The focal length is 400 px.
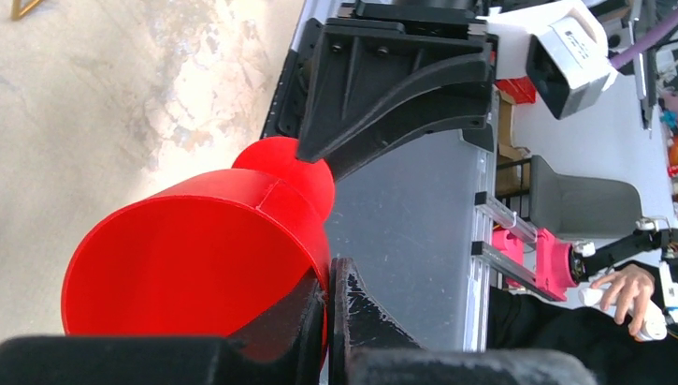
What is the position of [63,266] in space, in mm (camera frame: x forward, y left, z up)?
(355, 238, -64)

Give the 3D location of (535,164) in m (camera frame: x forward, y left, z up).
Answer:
(2.230, -1.118, 0.160)

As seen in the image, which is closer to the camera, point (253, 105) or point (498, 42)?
point (498, 42)

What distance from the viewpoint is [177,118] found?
0.448 m

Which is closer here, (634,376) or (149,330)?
(149,330)

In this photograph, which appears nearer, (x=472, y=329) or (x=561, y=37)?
(x=561, y=37)

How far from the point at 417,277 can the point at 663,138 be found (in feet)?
7.765

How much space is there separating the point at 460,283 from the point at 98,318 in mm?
721

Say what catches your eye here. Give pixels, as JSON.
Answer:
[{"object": "red glass", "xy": [199, 251]}]

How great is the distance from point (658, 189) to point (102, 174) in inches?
102.37

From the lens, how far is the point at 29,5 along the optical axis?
372 millimetres

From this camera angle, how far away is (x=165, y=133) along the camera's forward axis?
1.428 ft

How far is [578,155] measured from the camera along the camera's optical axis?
2442mm

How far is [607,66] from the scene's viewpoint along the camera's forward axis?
0.671 ft

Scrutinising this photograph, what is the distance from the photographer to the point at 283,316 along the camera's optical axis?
93mm

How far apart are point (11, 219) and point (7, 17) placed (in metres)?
0.175

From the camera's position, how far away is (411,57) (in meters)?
0.231

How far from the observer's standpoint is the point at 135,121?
0.416 m
